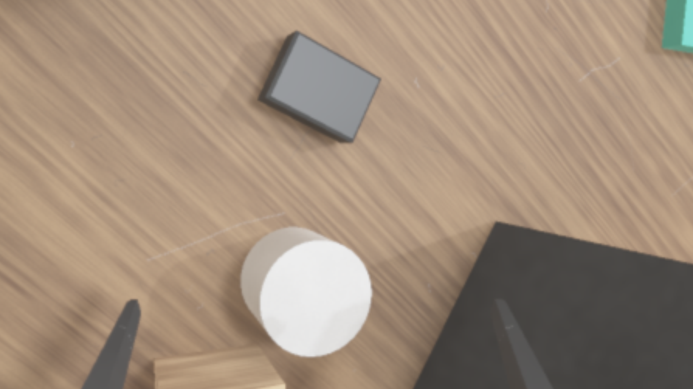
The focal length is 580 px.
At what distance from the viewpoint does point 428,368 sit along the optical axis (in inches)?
7.60

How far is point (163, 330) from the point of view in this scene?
0.162 m

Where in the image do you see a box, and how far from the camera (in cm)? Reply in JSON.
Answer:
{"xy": [617, 354], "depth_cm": 14.0}

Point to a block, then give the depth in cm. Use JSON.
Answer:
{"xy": [320, 87], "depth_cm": 16.1}

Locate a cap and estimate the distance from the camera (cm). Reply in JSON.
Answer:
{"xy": [306, 290], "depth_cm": 15.2}

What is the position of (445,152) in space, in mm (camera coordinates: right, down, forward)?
(32, -14, 192)

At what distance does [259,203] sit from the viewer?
170 mm

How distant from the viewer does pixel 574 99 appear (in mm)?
210

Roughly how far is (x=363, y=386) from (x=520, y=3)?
0.449 feet

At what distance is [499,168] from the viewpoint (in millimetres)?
201

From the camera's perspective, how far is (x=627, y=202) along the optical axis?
0.732 feet

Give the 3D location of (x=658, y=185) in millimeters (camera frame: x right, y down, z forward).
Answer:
(117, -4, 228)

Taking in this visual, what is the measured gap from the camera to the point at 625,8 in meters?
0.215

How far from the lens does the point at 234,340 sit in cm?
17.1

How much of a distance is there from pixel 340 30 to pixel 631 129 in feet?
0.391
